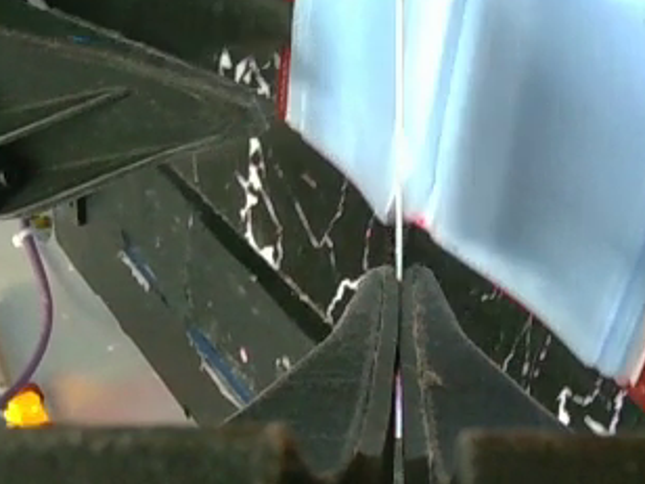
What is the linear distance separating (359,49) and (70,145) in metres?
0.082

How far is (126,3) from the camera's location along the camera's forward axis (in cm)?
24.7

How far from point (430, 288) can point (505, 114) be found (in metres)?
0.067

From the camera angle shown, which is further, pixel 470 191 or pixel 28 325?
pixel 28 325

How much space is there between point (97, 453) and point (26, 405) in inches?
27.14

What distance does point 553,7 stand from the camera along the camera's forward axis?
163 millimetres

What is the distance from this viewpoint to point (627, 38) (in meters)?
0.150

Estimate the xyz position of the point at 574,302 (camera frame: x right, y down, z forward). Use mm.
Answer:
(56, 13, 179)

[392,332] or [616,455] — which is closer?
[616,455]

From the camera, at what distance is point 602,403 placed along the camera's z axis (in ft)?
0.639

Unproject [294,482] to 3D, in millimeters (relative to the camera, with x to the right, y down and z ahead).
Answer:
(-1, 11, 38)

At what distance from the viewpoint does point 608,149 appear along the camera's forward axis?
0.161 m

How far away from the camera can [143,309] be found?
0.440 meters

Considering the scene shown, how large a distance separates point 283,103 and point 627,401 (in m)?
0.144

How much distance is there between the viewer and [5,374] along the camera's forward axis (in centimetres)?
80.0

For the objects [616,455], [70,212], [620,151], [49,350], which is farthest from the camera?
[49,350]

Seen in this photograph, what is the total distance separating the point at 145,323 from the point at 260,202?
0.166 meters

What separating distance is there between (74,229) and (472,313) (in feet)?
1.096

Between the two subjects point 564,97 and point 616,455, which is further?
point 564,97

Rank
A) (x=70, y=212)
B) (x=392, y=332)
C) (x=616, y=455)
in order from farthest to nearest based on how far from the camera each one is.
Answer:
(x=70, y=212)
(x=392, y=332)
(x=616, y=455)

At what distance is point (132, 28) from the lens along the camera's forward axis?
0.834 feet

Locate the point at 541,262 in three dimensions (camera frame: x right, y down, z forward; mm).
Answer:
(50, 5, 184)

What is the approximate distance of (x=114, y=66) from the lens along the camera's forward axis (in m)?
0.202
